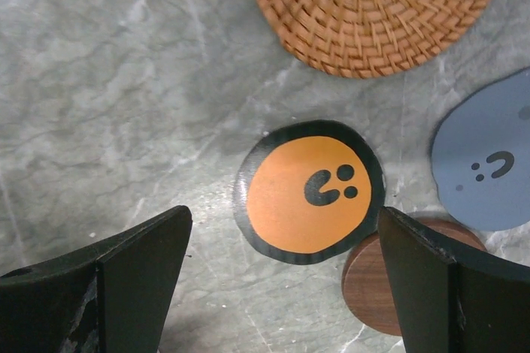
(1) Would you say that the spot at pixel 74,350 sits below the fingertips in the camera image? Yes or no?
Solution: yes
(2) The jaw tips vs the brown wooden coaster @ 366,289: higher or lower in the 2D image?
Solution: higher
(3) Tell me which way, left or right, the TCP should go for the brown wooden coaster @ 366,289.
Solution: right
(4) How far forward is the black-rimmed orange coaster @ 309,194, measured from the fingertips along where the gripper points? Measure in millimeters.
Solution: 25 millimetres
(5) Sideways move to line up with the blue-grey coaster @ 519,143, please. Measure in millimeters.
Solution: 119 millimetres to the right
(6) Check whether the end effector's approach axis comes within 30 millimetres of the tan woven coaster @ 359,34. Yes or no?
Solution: no
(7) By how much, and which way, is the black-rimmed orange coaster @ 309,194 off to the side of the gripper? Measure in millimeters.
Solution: 13 millimetres to the right
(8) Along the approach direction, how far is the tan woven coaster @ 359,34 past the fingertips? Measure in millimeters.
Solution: 57 millimetres
